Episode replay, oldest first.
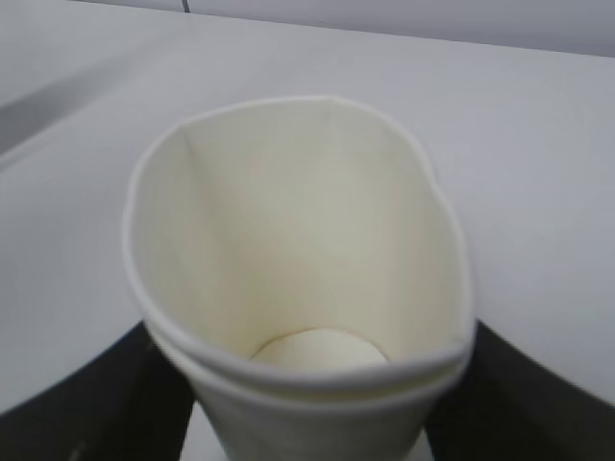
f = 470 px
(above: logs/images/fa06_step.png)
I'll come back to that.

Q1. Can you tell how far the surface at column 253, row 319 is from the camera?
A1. 6.3 in

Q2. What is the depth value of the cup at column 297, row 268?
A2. 6.0 in

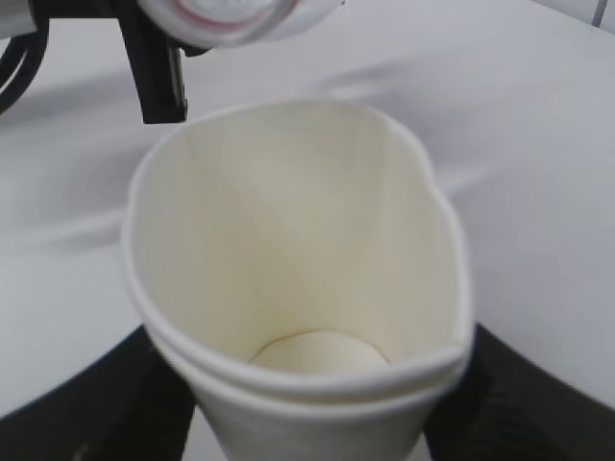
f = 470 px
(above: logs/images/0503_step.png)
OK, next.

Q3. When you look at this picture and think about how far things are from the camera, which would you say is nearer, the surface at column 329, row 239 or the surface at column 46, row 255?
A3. The surface at column 329, row 239

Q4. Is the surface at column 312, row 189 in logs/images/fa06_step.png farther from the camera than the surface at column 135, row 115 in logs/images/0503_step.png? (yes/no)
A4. No

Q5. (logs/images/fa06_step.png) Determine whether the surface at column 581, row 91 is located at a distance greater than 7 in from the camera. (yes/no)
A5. Yes

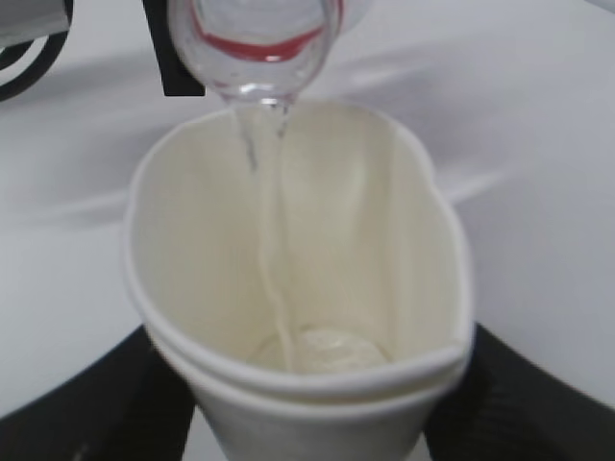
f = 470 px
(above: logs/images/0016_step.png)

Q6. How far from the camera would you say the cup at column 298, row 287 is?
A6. 6.2 in

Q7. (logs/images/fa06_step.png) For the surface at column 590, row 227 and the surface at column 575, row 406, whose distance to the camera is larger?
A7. The surface at column 590, row 227

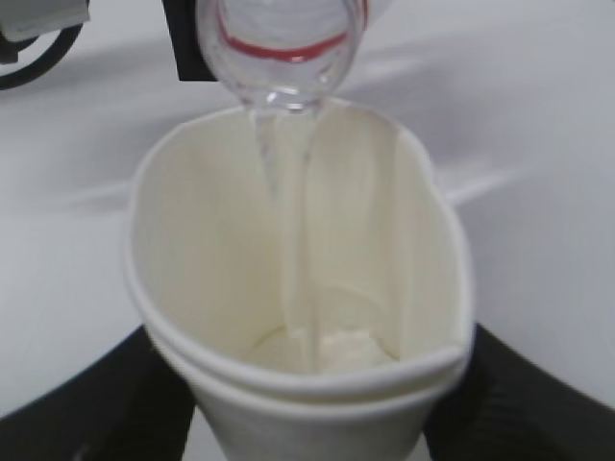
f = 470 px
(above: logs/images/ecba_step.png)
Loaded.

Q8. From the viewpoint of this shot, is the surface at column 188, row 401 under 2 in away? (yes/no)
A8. No

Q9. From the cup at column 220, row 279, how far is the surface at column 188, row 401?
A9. 1.6 in

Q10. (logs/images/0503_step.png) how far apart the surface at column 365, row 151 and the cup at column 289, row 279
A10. 2.1 in

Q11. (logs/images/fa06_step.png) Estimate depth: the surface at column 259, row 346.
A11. 6.5 in

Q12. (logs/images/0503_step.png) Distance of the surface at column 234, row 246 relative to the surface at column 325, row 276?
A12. 1.3 in

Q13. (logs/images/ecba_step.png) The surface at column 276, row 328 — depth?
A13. 6.5 in

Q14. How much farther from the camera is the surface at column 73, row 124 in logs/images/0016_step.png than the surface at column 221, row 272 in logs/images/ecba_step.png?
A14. 7.8 in

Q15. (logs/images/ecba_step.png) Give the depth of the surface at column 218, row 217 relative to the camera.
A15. 5.1 in

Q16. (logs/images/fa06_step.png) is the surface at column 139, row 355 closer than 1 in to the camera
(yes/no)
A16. No

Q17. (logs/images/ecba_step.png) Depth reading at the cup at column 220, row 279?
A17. 5.3 in

